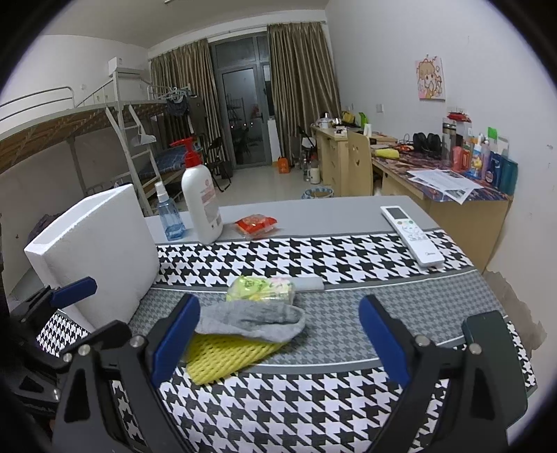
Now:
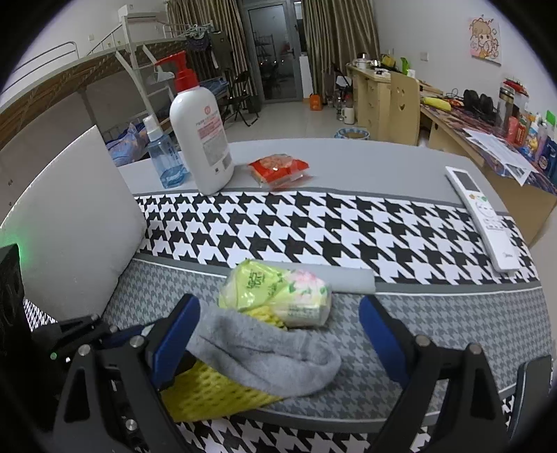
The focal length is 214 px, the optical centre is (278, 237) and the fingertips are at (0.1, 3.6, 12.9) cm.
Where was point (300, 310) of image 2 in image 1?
[276, 295]
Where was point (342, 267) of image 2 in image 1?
[301, 277]
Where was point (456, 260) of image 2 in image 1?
[385, 266]
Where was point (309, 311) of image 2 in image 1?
[282, 295]
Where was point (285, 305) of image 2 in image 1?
[268, 294]
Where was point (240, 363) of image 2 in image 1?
[245, 331]
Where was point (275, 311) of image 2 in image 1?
[262, 298]
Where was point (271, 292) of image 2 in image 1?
[259, 288]
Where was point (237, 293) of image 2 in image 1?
[239, 290]
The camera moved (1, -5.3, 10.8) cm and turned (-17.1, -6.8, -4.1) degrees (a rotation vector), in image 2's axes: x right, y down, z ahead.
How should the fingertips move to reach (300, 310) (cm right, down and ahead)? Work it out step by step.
Match in image 1: (276, 295)
Lens distortion: small
Corrected for the turn = (276, 295) rotated by (17.1, 6.8, 4.1) degrees = (300, 230)
Disparity in y = 230 − 310 = -80 px
Pixels from centre = 230 − 237 = -7 px
Depth = (focal length × move down − pixels from centre × move ahead) ÷ disparity = (214 × (-5.3) − (-7) × 10.8) ÷ (-80) = (-1134.2 − (-75.6)) ÷ (-80) = -1058.6 ÷ (-80) = 13.2 cm
Right of the camera ≈ 1.4 cm
Down from the camera ≈ 4.7 cm
From the fingertips = (right, down, depth) − fingertips = (1.4, 4.7, 13.2) − (0.1, 3.6, 12.9) = (1.3, 1.1, 0.3) cm
Would the fingertips close on that exact spot? maybe
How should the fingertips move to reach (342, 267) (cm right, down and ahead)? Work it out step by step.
Match in image 1: (301, 277)
Lens distortion: small
Corrected for the turn = (301, 277) rotated by (17.1, 6.8, 4.1) degrees = (326, 215)
Disparity in y = 215 − 267 = -52 px
Pixels from centre = 215 − 237 = -22 px
Depth = (focal length × move down − pixels from centre × move ahead) ÷ disparity = (214 × (-5.3) − (-22) × 10.8) ÷ (-52) = (-1134.2 − (-237.6)) ÷ (-52) = -896.6 ÷ (-52) = 17.2 cm
Right of the camera ≈ 5.3 cm
Down from the camera ≈ 2.5 cm
From the fingertips = (right, down, depth) − fingertips = (5.3, 2.5, 17.2) − (0.1, 3.6, 12.9) = (5.2, -1.1, 4.3) cm
Would the fingertips close on that exact spot? no
